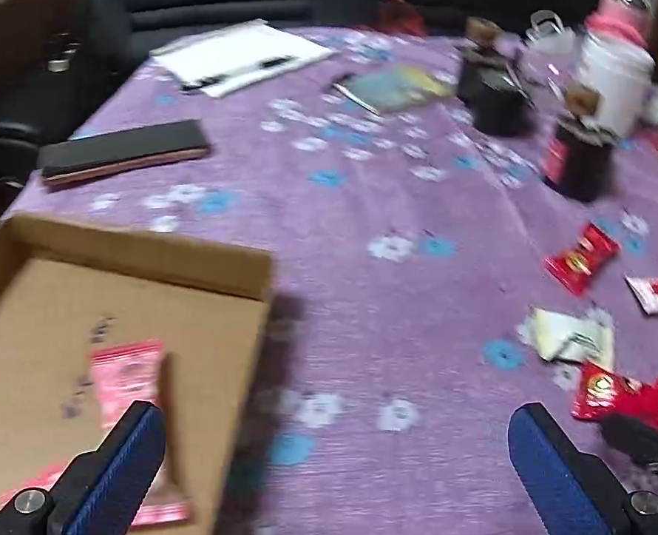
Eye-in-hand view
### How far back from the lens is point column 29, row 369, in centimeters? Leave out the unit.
22.0

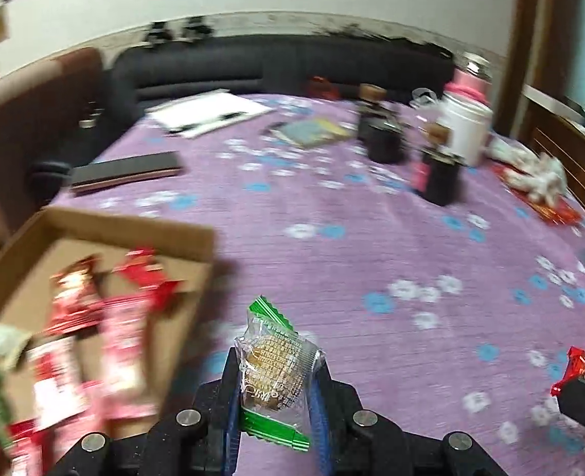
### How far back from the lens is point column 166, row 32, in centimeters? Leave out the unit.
129.8

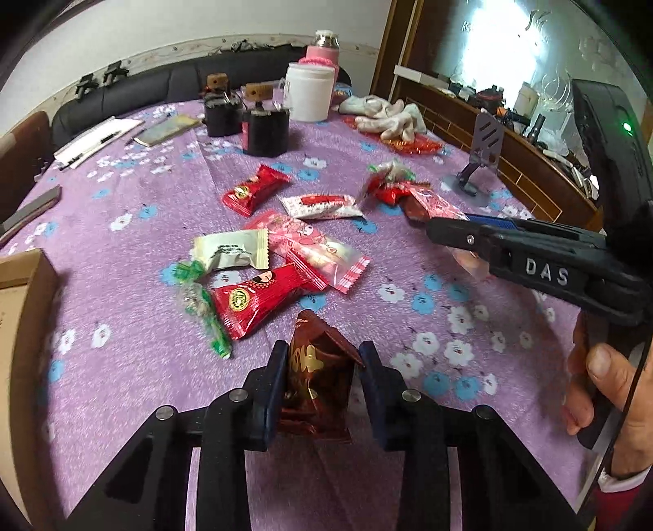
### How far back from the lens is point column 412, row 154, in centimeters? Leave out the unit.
34.3

